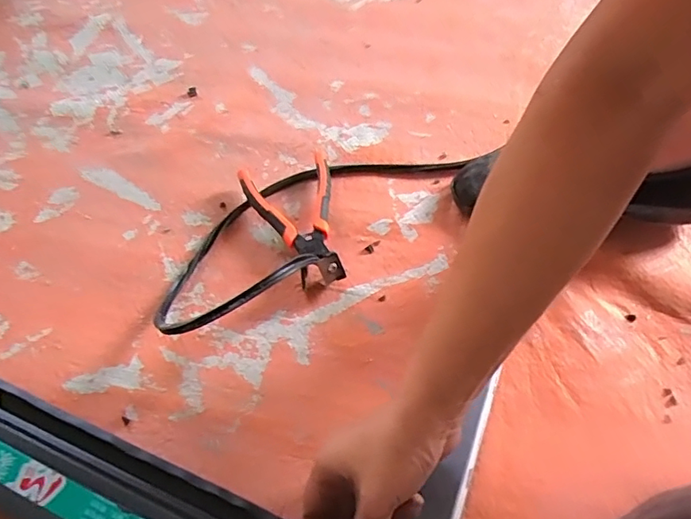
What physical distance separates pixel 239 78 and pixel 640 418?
590 mm

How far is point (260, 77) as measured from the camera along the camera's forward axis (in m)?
0.689

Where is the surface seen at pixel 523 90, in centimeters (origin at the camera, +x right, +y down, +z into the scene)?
(22.9, -21.8, 66.9)

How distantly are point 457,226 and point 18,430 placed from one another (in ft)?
1.374

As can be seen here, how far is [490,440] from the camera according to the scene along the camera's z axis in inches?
16.52

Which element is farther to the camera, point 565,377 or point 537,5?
point 537,5

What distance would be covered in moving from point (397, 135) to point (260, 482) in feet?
1.335

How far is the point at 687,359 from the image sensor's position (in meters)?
0.455

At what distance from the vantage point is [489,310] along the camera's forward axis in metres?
0.308

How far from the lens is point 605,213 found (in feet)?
0.967

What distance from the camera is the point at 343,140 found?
2.037 feet

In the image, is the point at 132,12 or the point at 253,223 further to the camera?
the point at 132,12

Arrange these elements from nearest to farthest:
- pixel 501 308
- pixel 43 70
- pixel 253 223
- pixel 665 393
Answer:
pixel 501 308, pixel 665 393, pixel 253 223, pixel 43 70

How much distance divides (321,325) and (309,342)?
0.068ft

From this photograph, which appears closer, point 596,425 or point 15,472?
point 15,472

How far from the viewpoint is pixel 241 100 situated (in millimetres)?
655

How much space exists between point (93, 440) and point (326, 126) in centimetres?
42.3

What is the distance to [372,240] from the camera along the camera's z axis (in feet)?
1.752

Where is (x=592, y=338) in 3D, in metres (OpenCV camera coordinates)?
(0.221, 0.071, 0.466)

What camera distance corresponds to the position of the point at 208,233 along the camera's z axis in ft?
1.794

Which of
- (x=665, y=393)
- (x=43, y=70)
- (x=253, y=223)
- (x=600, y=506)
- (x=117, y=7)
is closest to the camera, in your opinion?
(x=600, y=506)

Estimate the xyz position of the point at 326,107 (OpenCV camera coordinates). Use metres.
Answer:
(-0.025, -0.193, 0.658)

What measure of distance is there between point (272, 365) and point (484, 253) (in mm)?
236
